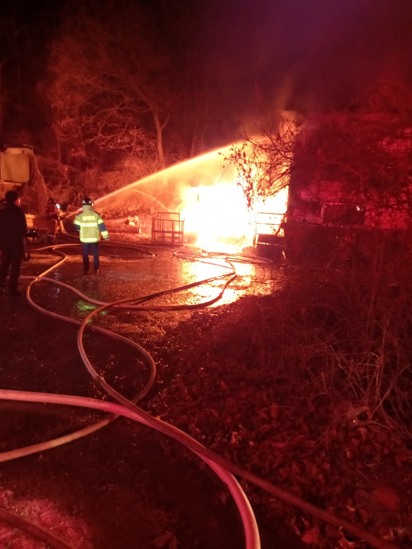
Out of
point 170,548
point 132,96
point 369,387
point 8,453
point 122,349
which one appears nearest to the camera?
point 170,548

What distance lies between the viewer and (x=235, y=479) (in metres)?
2.63

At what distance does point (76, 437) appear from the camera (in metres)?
3.04

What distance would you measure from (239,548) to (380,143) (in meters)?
3.93

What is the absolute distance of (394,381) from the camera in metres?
3.31

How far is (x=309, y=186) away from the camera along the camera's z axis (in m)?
4.76

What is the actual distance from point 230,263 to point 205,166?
14.7 meters

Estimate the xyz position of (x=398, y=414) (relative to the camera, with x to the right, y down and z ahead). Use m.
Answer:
(1.73, 1.26, 3.39)

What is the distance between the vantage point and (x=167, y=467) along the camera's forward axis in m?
2.87

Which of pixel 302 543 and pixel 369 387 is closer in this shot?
pixel 302 543

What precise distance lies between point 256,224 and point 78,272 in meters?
7.74

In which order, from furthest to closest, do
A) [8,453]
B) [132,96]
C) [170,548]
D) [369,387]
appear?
1. [132,96]
2. [369,387]
3. [8,453]
4. [170,548]

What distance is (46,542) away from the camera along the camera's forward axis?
2131 millimetres

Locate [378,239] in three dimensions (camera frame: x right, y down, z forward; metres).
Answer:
(1.94, -0.40, 4.23)

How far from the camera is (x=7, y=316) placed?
19.0ft

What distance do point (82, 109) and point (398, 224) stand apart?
21473 millimetres

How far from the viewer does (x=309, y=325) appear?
4914 millimetres

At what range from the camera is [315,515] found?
7.77ft

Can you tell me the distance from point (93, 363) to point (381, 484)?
3.16 meters

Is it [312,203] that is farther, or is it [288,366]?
[312,203]

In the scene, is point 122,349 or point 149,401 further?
point 122,349

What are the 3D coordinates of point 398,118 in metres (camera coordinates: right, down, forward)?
(2.05, -1.66, 4.01)

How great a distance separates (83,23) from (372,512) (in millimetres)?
22379
